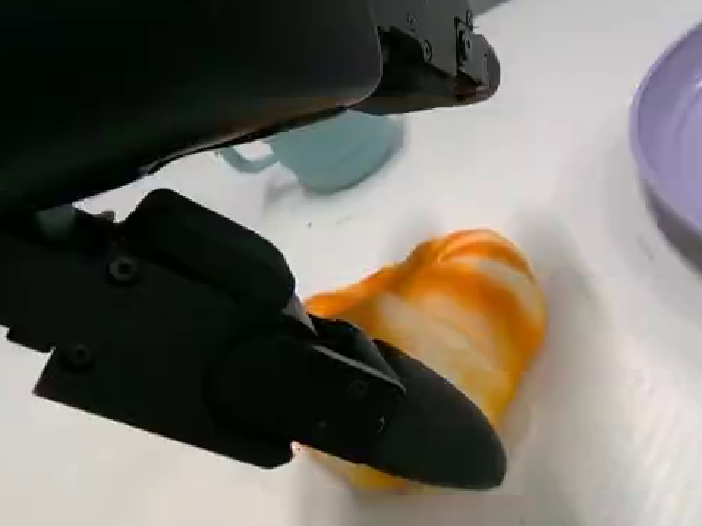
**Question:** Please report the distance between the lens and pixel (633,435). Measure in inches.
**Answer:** 6.4 inches

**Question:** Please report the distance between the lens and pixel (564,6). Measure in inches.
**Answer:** 13.7 inches

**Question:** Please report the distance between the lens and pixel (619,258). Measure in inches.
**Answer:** 8.1 inches

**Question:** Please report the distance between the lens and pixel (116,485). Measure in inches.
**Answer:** 10.5 inches

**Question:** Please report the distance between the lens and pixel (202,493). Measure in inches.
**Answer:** 9.4 inches

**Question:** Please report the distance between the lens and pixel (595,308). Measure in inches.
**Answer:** 7.8 inches

